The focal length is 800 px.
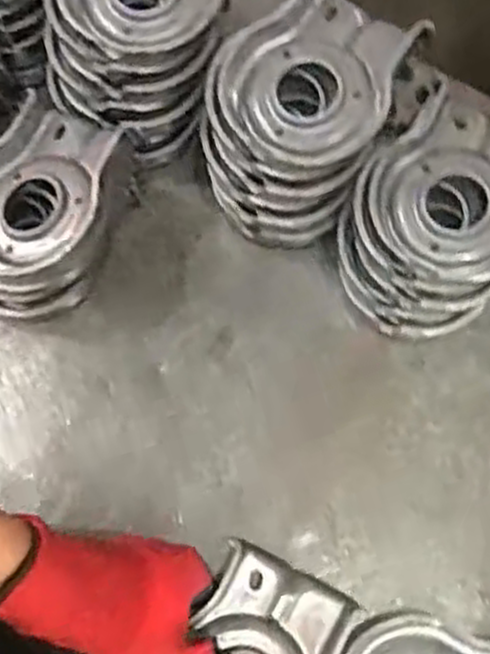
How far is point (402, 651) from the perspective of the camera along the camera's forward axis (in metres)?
0.46

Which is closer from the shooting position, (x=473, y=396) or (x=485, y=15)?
(x=473, y=396)

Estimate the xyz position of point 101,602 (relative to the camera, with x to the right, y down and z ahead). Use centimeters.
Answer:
(-7.0, 13.5, 39.4)

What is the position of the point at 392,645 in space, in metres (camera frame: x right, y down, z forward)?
(0.087, 0.187, 0.465)

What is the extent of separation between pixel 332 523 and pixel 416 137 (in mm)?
248

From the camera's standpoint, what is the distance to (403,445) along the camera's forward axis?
0.52 metres

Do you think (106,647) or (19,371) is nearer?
(106,647)

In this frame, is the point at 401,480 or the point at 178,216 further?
the point at 178,216

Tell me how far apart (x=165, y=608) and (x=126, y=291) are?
0.767 ft

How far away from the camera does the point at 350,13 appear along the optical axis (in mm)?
510

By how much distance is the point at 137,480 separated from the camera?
1.684ft

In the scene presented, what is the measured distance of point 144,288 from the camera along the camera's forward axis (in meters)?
0.57

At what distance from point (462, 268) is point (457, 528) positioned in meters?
0.16

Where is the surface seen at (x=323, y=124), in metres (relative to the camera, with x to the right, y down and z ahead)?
(0.049, -0.125, 0.488)

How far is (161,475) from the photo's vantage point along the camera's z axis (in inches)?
20.22

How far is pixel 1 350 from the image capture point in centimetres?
55.0

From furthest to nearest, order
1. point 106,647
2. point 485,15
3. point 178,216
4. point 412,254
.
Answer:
point 485,15
point 178,216
point 412,254
point 106,647

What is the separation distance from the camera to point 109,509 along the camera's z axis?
50.4 centimetres

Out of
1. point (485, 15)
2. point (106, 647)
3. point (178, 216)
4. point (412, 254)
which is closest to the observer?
point (106, 647)

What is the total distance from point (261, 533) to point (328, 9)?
13.27 inches

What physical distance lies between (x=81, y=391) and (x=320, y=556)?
0.621ft

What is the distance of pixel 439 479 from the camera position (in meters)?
0.51

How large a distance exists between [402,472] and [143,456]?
16.8 centimetres
